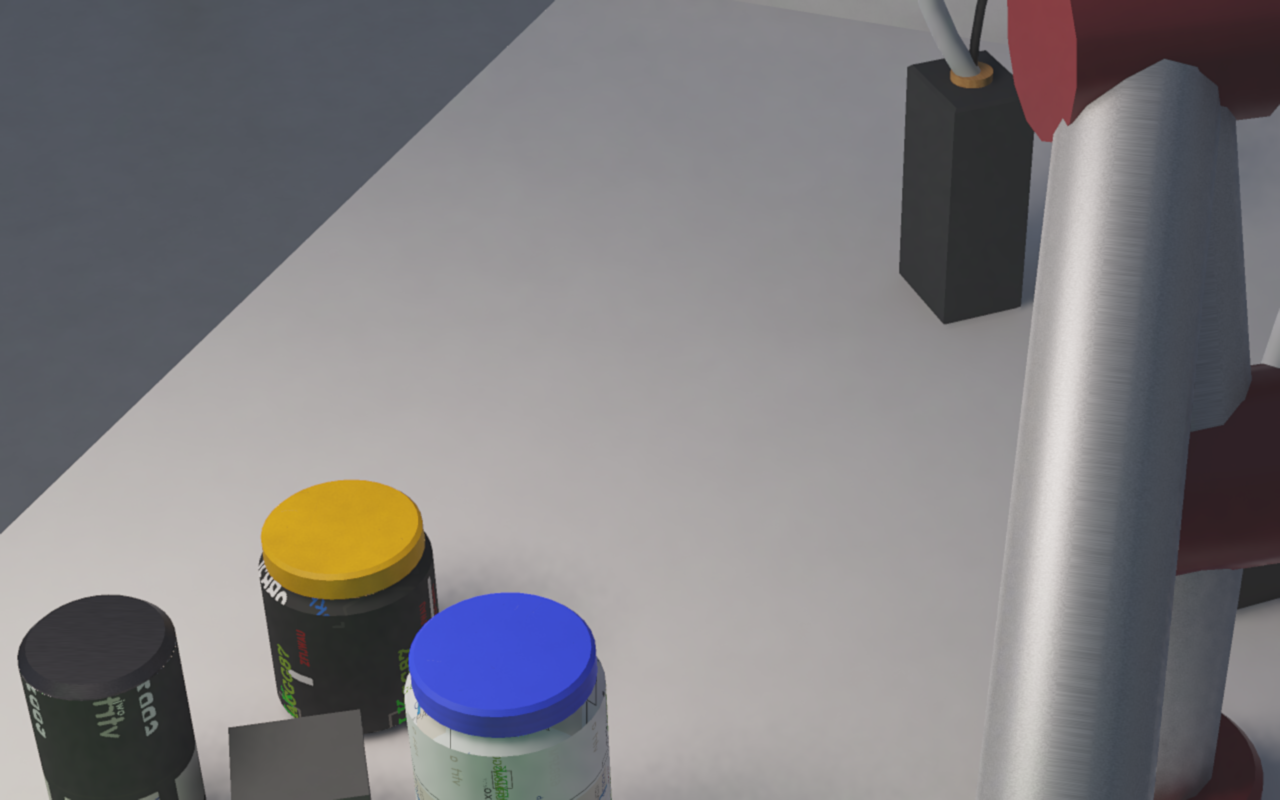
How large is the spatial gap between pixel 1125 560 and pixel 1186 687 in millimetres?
163

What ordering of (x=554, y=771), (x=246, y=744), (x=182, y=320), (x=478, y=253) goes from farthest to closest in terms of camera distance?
1. (x=182, y=320)
2. (x=478, y=253)
3. (x=246, y=744)
4. (x=554, y=771)

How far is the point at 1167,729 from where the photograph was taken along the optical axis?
3.254 ft

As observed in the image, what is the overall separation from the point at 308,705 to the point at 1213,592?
42.1 centimetres

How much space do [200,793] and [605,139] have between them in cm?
67.1

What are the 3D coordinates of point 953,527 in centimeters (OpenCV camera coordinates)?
(16.4, 6.7, 123.6)

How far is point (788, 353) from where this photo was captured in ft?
4.504

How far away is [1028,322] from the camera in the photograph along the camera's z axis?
54.82 inches

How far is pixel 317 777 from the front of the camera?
101.4 cm

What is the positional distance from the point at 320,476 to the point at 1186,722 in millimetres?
508

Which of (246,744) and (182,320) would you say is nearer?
(246,744)

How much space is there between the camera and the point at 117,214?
3.180 metres

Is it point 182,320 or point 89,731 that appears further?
point 182,320

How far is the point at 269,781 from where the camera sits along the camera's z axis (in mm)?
1013

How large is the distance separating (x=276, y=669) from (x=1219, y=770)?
0.433m

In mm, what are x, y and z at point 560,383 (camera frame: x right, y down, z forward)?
(-45, -9, 1354)

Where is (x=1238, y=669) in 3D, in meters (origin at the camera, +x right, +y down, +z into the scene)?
(0.288, 0.130, 1.139)

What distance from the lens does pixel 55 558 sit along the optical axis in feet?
4.053

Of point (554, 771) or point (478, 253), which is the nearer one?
point (554, 771)

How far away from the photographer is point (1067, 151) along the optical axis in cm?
89.3

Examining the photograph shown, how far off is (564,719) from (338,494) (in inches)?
8.74

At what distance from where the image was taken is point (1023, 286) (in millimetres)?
1425

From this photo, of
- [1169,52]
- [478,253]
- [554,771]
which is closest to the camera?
[1169,52]
